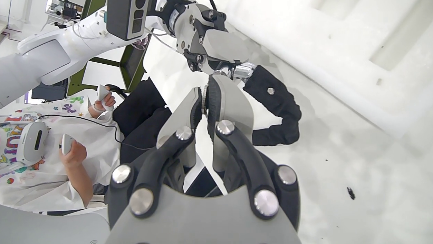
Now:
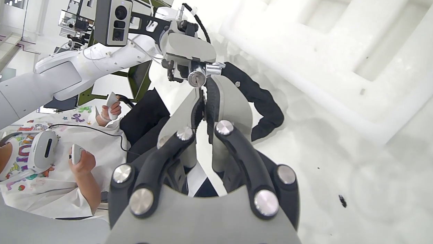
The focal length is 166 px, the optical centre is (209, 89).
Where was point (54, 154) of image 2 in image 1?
[44, 147]
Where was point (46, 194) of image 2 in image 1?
[36, 187]
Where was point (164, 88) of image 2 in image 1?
[160, 77]
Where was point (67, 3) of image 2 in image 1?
out of view
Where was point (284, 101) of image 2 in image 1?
[294, 91]
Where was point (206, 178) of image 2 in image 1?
[203, 169]
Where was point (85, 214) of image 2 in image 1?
[77, 207]
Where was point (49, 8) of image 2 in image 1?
out of view
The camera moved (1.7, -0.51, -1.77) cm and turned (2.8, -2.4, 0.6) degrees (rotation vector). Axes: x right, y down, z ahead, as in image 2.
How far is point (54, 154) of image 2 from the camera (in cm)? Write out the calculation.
In image 1: (44, 147)
Lens distortion: too large to triangulate
Depth: about 60.6 cm
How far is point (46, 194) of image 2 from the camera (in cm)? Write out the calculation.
In image 1: (36, 187)
Lens distortion: too large to triangulate
Depth: about 56.3 cm
